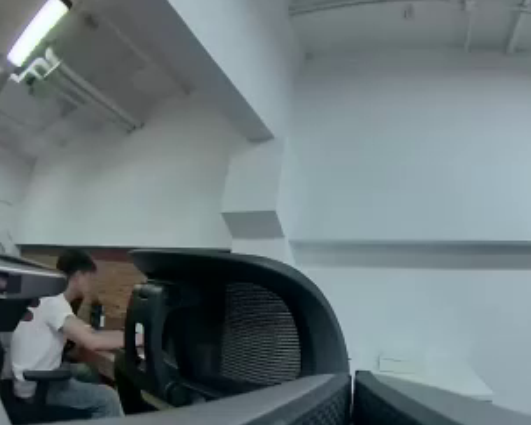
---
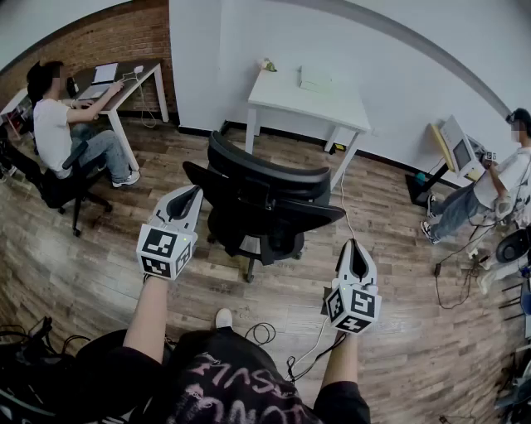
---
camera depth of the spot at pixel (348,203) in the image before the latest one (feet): 5
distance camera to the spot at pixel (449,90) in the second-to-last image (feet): 5
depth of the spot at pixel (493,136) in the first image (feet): 4
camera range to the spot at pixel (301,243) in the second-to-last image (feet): 6
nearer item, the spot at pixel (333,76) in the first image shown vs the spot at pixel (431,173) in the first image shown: spot at pixel (431,173) in the first image shown
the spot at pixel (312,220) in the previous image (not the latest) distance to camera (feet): 6
